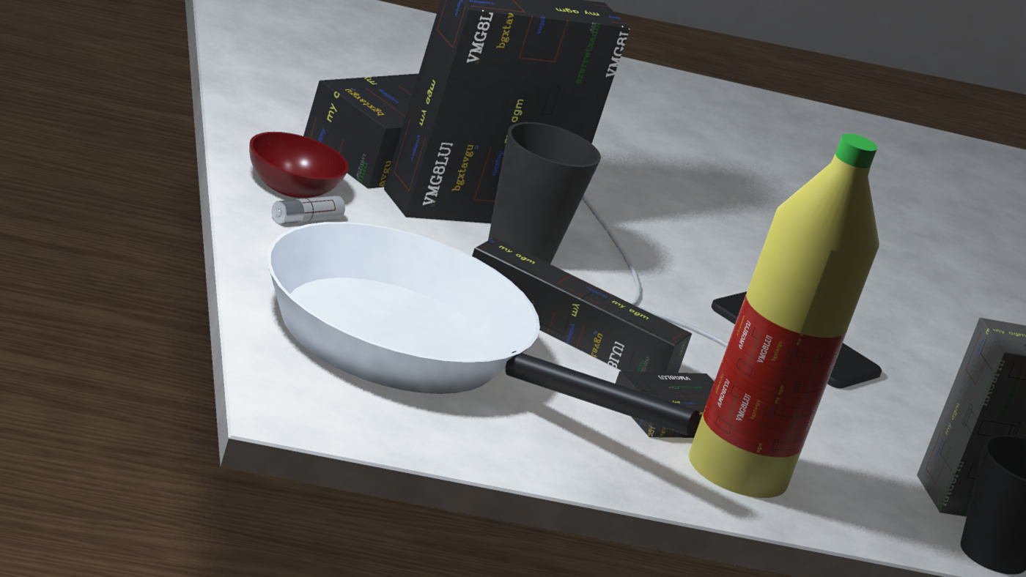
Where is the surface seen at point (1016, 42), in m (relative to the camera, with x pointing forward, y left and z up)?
(5.686, -0.933, 0.457)

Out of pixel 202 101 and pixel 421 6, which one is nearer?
pixel 202 101

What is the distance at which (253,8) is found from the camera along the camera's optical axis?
3.219 m

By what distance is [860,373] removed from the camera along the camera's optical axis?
281.4 cm

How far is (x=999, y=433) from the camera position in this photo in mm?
2597

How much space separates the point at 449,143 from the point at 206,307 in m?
1.201

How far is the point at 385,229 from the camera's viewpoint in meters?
2.705

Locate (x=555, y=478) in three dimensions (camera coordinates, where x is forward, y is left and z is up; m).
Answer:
(2.477, -0.035, -0.153)

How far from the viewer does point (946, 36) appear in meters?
5.649

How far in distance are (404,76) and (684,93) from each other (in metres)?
0.480

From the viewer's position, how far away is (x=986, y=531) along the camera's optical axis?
8.348ft

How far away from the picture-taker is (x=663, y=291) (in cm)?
287.2

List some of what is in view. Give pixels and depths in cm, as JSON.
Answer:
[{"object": "pan", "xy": [426, 318], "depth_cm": 266.3}, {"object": "box", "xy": [497, 91], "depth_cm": 282.2}]

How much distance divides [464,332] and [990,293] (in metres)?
0.690

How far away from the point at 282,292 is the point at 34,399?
1.159 m

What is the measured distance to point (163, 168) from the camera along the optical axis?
170.05 inches

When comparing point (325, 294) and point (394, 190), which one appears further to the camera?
point (394, 190)

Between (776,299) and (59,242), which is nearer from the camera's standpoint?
(776,299)
